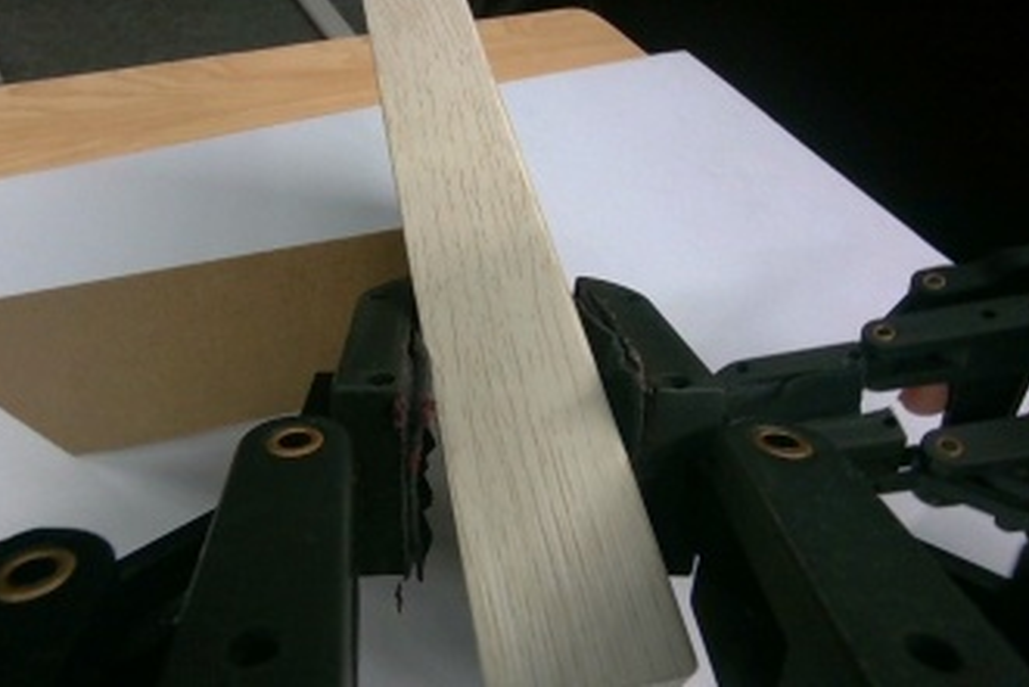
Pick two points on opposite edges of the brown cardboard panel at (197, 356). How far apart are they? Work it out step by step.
True span ~ 6.1 cm
Edges: (181, 265), (210, 428)
Span in the image = sqrt((210 - 181)**2 + (428 - 265)**2) = 166 px
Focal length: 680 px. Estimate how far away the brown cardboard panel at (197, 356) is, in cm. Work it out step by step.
Depth = focal length * true span / span in the image = 680 * 6.1 / 166 = 25.0 cm
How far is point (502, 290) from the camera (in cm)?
9.5
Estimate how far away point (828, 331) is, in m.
0.386
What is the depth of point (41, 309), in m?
0.236
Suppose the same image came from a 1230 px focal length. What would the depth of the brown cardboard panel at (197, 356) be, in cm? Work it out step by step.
Depth = focal length * true span / span in the image = 1230 * 6.1 / 166 = 45.2 cm
